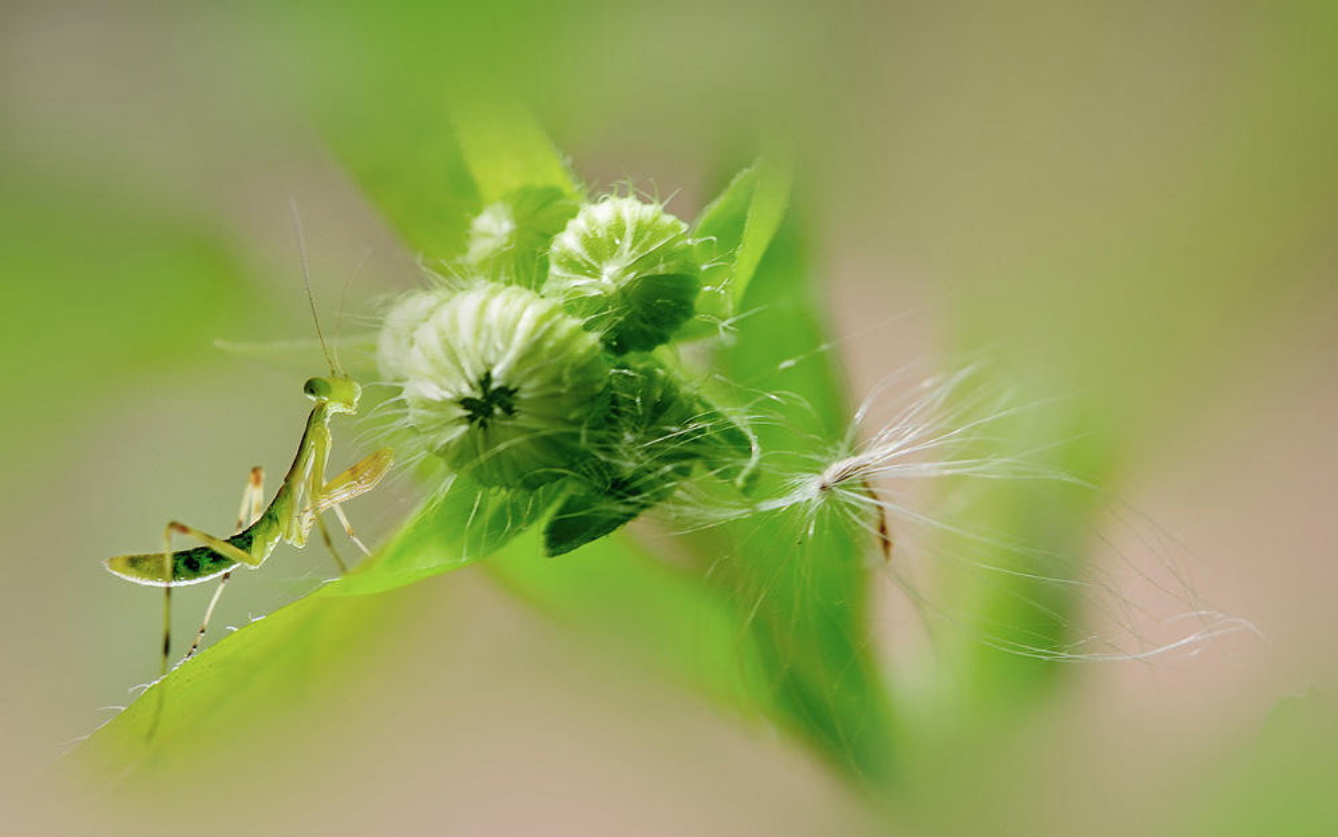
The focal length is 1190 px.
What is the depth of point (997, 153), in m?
0.061
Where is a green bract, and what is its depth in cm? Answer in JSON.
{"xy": [645, 455], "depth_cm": 4.0}
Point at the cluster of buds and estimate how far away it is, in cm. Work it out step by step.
Location: (563, 360)
Edges: (472, 223), (660, 499)
Apparent size = √((660 − 472)² + (499 − 223)²) = 334 px
Physical size ≈ 1.1 cm
Distance = focal length × physical size ÷ apparent size = 1190 × 1.1 ÷ 334 = 3.9 cm
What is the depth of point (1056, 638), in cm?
5.1
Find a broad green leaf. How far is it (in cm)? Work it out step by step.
Location: (304, 627)
Edges: (87, 760), (553, 491)
Apparent size = √((553 − 87)² + (760 − 491)²) = 538 px
Physical size ≈ 1.9 cm
Distance = focal length × physical size ÷ apparent size = 1190 × 1.9 ÷ 538 = 4.2 cm
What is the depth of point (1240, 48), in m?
0.055
